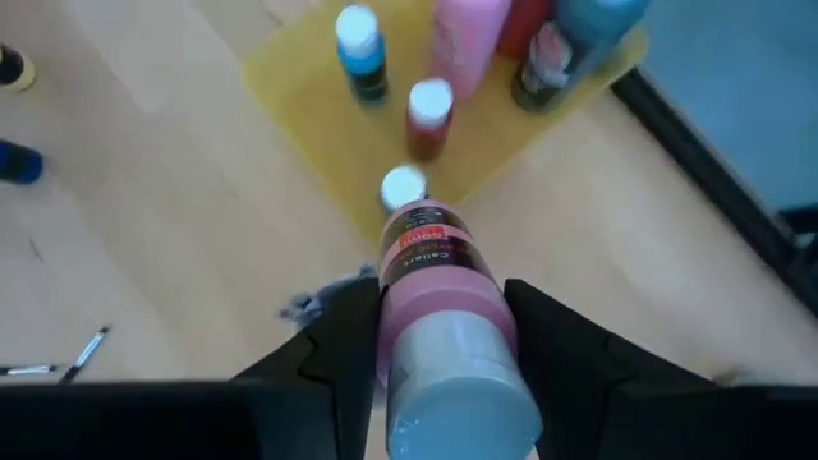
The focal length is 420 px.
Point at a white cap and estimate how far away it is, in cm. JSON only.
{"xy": [355, 23], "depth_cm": 26.5}
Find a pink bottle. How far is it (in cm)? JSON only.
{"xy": [469, 19], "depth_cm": 24.1}
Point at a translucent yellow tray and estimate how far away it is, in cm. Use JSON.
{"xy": [345, 134], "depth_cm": 36.3}
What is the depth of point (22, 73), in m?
0.357
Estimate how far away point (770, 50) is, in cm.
36.7
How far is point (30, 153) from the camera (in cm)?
34.8
